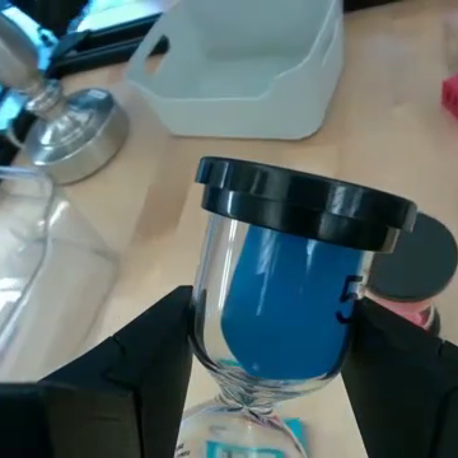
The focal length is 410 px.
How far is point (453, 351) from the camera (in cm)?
7.1
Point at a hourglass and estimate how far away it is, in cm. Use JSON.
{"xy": [300, 224], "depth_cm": 7.7}
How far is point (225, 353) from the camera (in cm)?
8.5
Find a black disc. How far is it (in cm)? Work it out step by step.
Pixel: (411, 272)
Edges: (383, 296), (451, 233)
Span in the image = sqrt((451 - 383)^2 + (296 - 233)^2) = 93 px
Real span ≈ 4.3 cm
Depth = focal length * real span / span in the image = 410 * 4.3 / 93 = 19.0 cm
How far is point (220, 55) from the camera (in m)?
0.492
